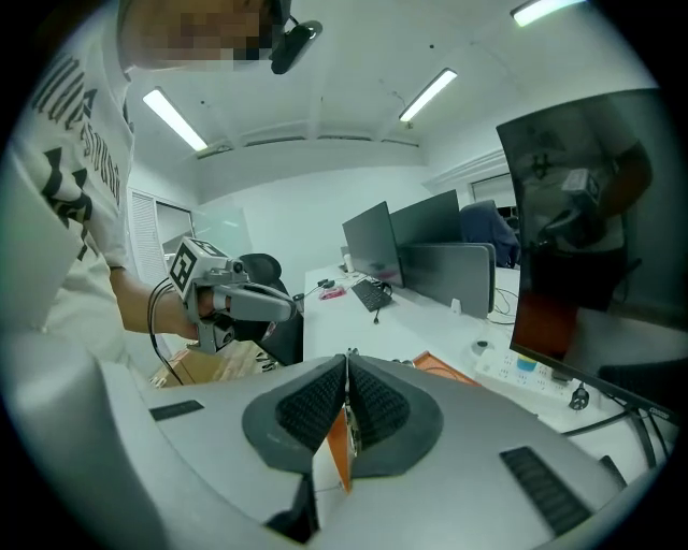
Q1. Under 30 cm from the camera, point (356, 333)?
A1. Nope

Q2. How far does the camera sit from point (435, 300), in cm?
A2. Roughly 66.8 cm

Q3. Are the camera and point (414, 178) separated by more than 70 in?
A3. Yep

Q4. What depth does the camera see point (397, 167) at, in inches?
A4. Roughly 124.8 in

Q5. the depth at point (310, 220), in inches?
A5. Roughly 113.3 in

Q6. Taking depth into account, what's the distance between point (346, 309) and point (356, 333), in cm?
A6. Roughly 23.9 cm

